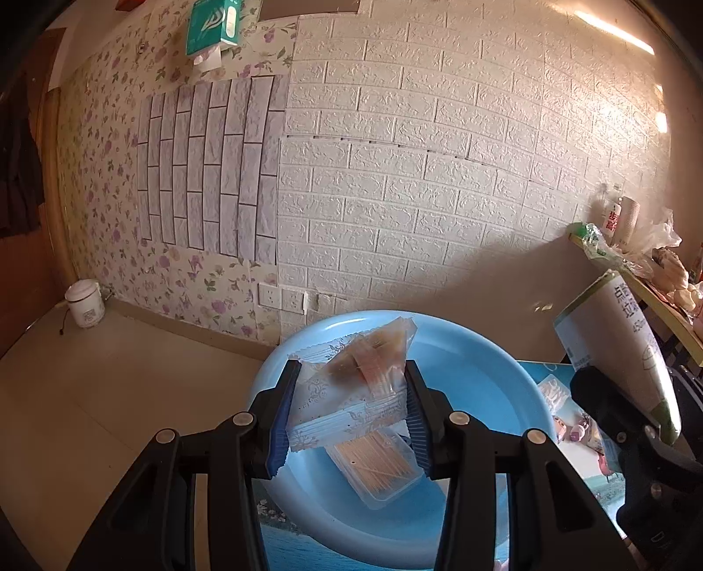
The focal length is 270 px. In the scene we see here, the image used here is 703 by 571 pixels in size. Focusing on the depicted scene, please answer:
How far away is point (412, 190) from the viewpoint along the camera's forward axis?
0.664 metres

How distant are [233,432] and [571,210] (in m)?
0.921

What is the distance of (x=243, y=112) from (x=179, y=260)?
610 millimetres

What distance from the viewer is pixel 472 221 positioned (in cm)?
67.3

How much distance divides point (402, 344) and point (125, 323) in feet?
5.293

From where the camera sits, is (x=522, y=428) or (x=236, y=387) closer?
(x=522, y=428)

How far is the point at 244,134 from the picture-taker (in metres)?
0.642

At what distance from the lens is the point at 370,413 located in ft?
0.321

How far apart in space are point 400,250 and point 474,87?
52.2cm

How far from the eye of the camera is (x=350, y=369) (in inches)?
4.25

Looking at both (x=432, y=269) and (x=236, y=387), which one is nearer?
(x=432, y=269)

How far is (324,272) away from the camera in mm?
830

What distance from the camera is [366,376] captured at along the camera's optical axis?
106 mm

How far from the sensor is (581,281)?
67.9 cm

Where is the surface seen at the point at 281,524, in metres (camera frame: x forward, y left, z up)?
(0.164, 0.059, -0.193)

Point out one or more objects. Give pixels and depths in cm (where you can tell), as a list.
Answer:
- clear snack packet (352, 387)
- light blue basin (483, 365): 26.3 cm
- white cooker (86, 303)

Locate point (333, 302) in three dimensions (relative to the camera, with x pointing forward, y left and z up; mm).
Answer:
(876, 57, -14)

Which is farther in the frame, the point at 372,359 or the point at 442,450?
the point at 372,359
